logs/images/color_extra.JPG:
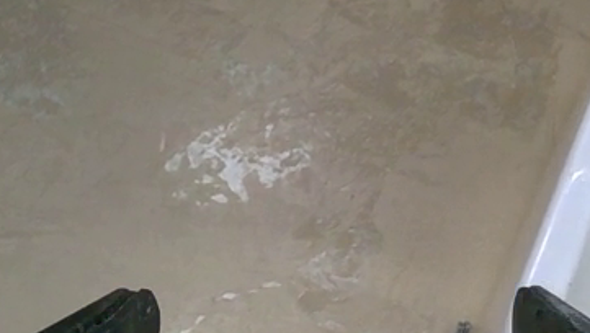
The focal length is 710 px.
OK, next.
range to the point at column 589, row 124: 20 centimeters
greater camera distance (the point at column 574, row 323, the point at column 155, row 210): The point at column 155, row 210
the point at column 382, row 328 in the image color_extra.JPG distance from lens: 36 centimeters
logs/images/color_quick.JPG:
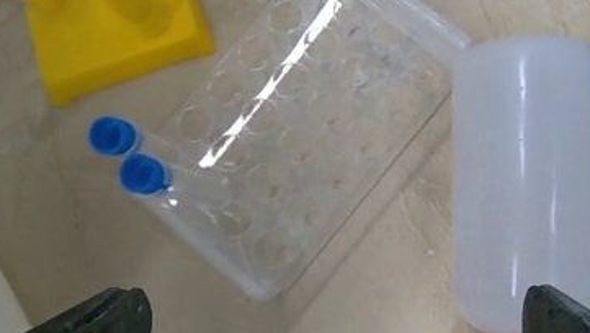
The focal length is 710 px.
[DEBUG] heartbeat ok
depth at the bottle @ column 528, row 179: 24 centimeters
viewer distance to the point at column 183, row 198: 32 centimeters
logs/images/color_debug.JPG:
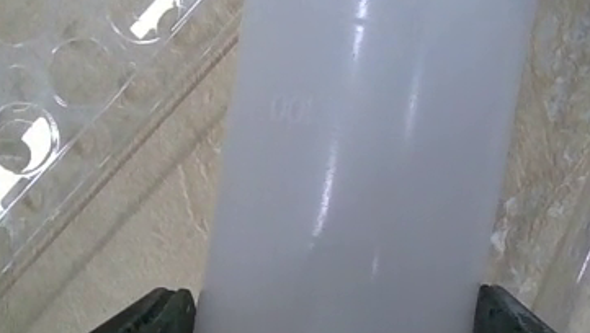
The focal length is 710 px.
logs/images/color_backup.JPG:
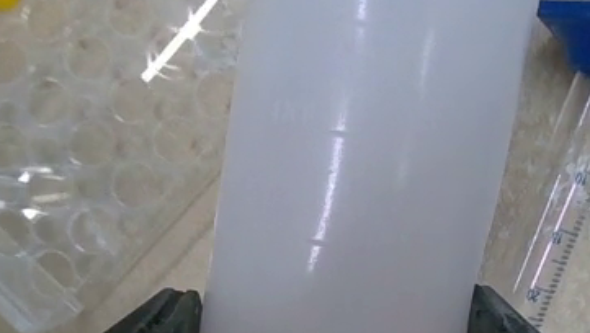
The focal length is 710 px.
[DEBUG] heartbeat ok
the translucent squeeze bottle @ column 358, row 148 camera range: 12 centimeters
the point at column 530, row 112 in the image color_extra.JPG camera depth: 39 centimeters
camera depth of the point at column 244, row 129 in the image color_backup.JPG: 13 centimeters
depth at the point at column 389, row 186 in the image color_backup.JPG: 12 centimeters
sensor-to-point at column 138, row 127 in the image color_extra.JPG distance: 40 centimeters
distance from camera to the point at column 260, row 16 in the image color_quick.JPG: 33 centimeters
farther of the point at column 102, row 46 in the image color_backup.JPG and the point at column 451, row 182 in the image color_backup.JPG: The point at column 102, row 46 in the image color_backup.JPG
